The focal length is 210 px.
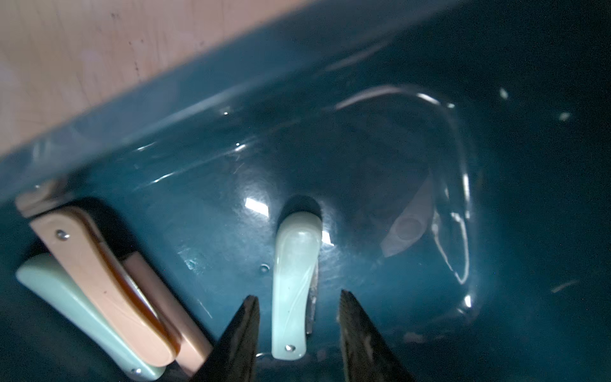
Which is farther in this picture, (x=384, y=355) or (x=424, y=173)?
(x=424, y=173)

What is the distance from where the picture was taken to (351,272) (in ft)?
0.393

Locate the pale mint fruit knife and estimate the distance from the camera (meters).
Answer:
[294, 284], 0.108 meters

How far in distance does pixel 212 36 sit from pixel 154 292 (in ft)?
0.416

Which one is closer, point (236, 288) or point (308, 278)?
point (308, 278)

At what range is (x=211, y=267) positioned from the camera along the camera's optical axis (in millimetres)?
124

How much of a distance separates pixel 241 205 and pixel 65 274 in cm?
9.1

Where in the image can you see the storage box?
(231, 109)

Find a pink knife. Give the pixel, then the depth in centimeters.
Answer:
(109, 291), 10.6 centimeters

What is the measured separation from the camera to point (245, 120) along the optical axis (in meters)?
0.092

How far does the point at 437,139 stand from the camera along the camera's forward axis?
89mm

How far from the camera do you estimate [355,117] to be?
8.9 centimetres

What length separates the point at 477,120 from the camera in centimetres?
8.6

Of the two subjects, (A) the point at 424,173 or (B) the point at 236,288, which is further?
(B) the point at 236,288

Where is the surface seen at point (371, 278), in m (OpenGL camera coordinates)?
(0.040, -0.047, -0.120)

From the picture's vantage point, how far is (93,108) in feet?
0.316

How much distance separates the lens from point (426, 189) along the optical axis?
98mm

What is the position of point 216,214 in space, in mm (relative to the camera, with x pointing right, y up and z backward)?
(-43, -13, -111)

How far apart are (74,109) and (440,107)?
6.26 inches

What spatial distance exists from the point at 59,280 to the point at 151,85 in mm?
99
